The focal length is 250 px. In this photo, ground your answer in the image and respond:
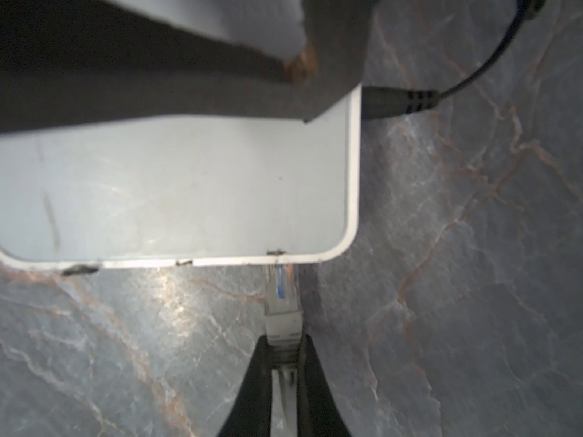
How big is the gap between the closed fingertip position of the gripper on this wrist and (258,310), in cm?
1.6

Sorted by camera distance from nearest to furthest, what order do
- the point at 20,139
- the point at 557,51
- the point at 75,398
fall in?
the point at 20,139
the point at 557,51
the point at 75,398

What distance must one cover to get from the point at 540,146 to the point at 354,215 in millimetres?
74

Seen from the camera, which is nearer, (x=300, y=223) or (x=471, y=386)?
(x=300, y=223)

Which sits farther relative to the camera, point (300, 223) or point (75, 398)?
point (75, 398)

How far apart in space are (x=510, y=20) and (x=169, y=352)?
0.162 meters

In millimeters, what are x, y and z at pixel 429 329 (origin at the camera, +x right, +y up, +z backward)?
(53, -40, -100)

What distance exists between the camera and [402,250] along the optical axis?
0.304ft

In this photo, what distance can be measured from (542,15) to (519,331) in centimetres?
10.4

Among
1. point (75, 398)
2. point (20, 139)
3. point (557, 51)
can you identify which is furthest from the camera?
point (75, 398)

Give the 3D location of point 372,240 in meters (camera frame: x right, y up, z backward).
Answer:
(0.030, -0.007, -0.092)

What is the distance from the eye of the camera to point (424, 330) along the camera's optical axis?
10.0 centimetres

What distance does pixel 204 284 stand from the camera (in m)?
0.093

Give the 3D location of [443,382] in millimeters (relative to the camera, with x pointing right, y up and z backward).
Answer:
(62, -63, -105)

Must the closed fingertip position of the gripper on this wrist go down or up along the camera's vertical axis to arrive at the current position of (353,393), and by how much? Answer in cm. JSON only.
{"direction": "down", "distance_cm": 2.1}

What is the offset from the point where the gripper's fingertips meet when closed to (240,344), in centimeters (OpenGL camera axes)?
(-1.5, 0.0, -0.3)

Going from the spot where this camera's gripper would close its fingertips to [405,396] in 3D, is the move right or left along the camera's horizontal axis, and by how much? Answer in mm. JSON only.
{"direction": "right", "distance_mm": 52}

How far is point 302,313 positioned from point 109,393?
0.294 ft

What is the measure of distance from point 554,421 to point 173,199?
171 mm

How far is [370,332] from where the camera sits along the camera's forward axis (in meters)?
0.099

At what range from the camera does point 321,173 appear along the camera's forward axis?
0.065m

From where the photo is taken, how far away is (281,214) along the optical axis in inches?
2.62

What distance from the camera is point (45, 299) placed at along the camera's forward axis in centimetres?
9.3

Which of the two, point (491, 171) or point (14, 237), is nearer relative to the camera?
point (14, 237)

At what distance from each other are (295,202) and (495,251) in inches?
3.15

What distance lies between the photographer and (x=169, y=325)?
0.096 m

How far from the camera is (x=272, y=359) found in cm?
8.7
